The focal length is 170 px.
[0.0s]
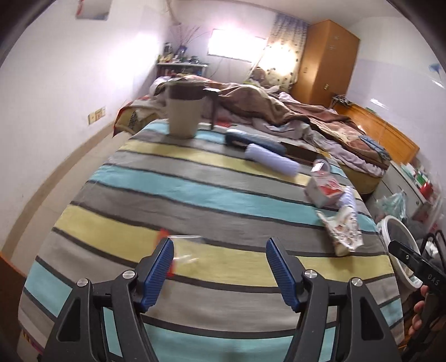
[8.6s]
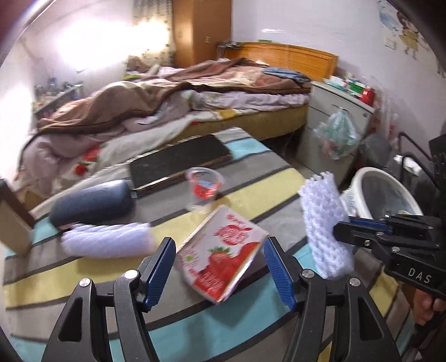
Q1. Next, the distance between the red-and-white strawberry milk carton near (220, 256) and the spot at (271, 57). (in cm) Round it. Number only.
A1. 177

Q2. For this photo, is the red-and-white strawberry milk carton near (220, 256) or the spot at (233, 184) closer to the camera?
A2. red-and-white strawberry milk carton near (220, 256)

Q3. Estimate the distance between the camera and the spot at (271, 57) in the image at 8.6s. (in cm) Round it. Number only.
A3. 118

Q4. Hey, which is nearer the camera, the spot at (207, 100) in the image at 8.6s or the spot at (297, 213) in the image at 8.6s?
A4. spot at (297, 213) in the image at 8.6s

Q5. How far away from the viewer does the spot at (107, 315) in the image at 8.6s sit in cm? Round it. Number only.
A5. 11

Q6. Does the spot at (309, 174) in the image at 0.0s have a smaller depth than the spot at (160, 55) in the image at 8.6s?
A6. yes

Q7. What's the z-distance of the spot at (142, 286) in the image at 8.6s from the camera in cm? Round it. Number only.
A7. 7

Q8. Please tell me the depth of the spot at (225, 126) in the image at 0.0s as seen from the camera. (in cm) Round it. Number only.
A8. 79

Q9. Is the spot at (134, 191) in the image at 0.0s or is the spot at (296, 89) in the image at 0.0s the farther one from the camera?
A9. spot at (296, 89) in the image at 0.0s

